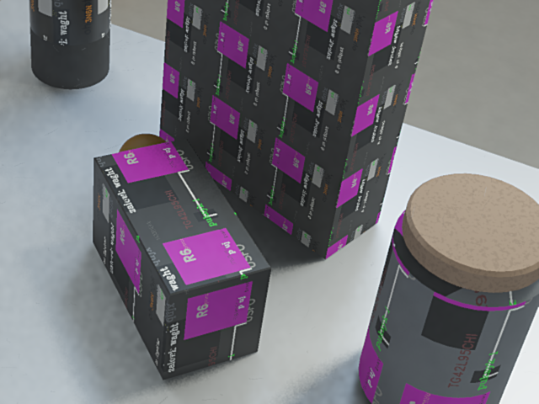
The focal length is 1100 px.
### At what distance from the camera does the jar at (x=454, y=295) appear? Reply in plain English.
The depth of the jar at (x=454, y=295) is 22 in.

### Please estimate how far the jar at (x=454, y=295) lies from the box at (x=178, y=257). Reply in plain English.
Between the jar at (x=454, y=295) and the box at (x=178, y=257), the distance is 6 in.

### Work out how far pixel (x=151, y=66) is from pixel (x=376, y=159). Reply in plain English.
Pixel (x=151, y=66) and pixel (x=376, y=159) are 10 in apart.

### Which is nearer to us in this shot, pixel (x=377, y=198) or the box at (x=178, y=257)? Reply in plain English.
In the comparison between pixel (x=377, y=198) and the box at (x=178, y=257), the closer to the camera is the box at (x=178, y=257).

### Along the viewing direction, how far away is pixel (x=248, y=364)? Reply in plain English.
The estimated depth of pixel (x=248, y=364) from the camera is 26 in.

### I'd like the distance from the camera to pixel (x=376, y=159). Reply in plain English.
From where the picture was taken, pixel (x=376, y=159) is about 28 in away.

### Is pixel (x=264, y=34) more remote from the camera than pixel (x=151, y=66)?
no

